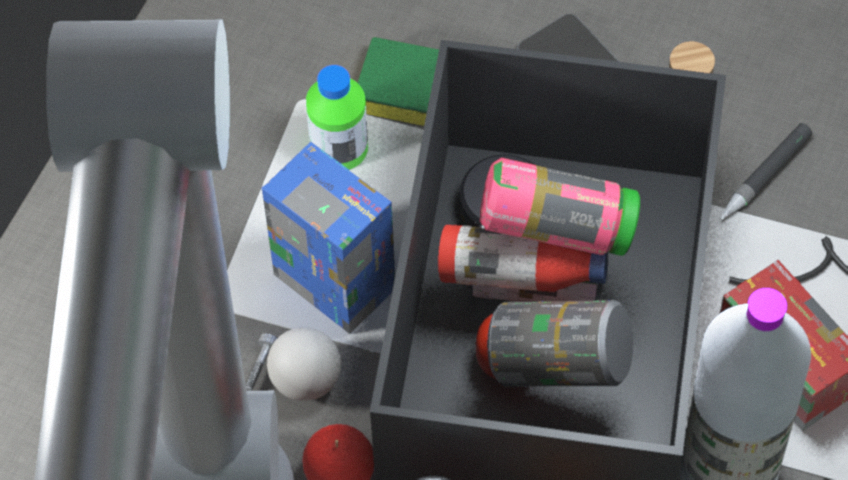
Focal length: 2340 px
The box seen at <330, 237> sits 6.7 ft from the camera.
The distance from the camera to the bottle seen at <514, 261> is 6.8 ft.
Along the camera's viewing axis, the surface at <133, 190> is 5.0 ft out.
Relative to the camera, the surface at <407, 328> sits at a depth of 6.9 ft.
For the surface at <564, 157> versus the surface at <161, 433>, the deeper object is the surface at <564, 157>.
